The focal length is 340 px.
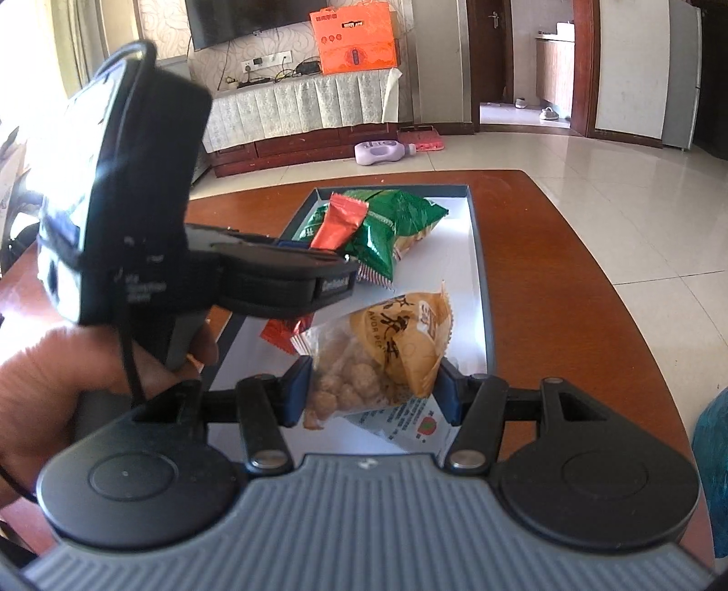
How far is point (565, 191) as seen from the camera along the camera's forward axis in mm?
1340

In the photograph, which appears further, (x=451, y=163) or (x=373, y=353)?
(x=451, y=163)

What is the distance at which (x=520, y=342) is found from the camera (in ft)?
0.733

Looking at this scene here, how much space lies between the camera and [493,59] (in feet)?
8.942

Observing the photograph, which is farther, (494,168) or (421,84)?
(421,84)

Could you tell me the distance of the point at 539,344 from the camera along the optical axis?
21.9cm

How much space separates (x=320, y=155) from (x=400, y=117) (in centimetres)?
62.3

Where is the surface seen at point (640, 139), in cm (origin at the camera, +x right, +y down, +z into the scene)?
(220.8, -116.2, 190.5)

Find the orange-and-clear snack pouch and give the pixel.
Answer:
[391,355]

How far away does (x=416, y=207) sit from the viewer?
283 millimetres

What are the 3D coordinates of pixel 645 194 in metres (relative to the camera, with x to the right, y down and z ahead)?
(1.439, -0.456, 1.283)

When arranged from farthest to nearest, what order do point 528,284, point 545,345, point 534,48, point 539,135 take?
point 534,48
point 539,135
point 528,284
point 545,345

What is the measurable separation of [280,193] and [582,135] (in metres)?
2.548

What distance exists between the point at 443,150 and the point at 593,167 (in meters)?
0.908

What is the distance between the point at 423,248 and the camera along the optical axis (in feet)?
1.030

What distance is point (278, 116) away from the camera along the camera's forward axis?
169.3cm

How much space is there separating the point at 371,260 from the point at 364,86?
1.672 metres

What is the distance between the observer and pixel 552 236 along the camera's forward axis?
320 millimetres
